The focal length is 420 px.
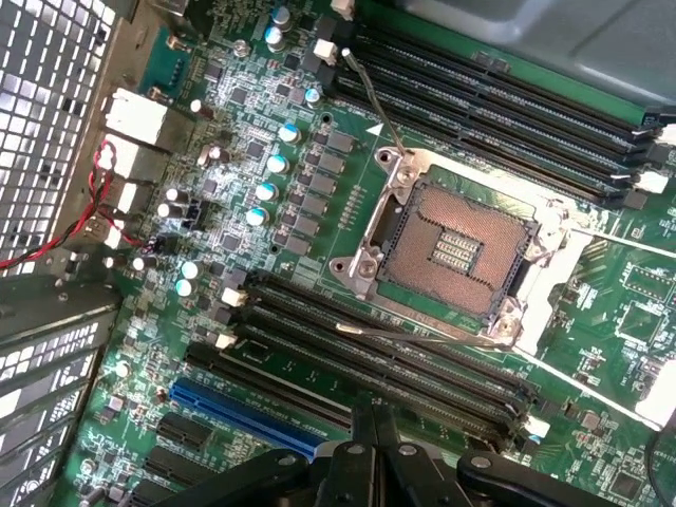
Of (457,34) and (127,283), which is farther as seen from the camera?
(127,283)

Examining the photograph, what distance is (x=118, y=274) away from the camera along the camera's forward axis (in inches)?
8.33

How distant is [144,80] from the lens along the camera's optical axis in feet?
0.621

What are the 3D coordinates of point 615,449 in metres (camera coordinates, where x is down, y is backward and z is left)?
(0.092, -0.199, -0.134)

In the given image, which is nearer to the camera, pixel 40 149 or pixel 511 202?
pixel 40 149

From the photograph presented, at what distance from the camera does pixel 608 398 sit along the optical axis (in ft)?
0.644

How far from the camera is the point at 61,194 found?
0.564 feet

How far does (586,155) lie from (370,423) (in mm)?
153

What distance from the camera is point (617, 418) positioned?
0.197m

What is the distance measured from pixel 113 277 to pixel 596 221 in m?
0.237

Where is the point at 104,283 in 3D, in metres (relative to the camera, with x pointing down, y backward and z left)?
(0.013, -0.212, 0.119)

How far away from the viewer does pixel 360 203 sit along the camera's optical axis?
19.9cm

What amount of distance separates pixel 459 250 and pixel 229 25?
0.153m

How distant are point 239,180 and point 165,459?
0.148m

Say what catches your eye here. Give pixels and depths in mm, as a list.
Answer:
- bare CPU socket (454, 248): 197 mm

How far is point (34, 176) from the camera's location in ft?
0.510

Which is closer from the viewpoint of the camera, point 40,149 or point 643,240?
point 40,149

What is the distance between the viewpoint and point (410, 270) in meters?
0.198
